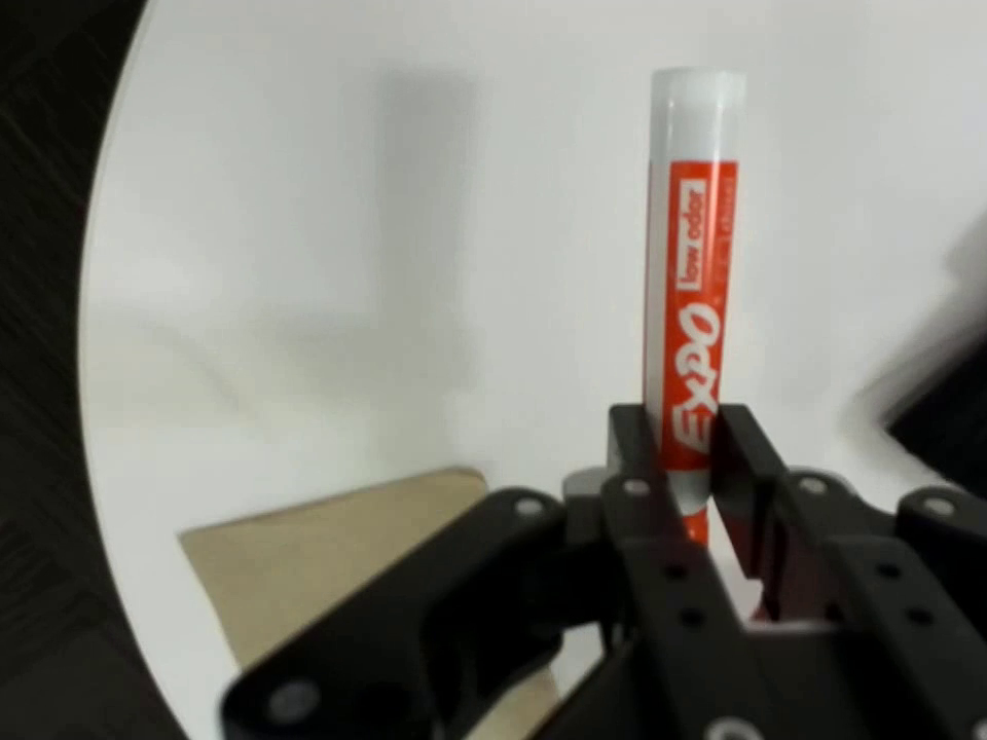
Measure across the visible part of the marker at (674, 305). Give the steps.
True span ≈ 1.6 cm
Edge pixels: (644, 304), (724, 307)
Span in pixels = √((724 − 644)² + (307 − 304)²) = 80 px
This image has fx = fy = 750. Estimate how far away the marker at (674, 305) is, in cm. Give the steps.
Distance = focal length × true span ÷ span in pixels = 750 × 1.6 ÷ 80 = 15.0 cm
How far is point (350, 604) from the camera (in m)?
0.098
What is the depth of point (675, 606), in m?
0.091
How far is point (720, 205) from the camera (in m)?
0.145
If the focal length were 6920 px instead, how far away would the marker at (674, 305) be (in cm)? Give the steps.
Distance = focal length × true span ÷ span in pixels = 6920 × 1.6 ÷ 80 = 138.4 cm
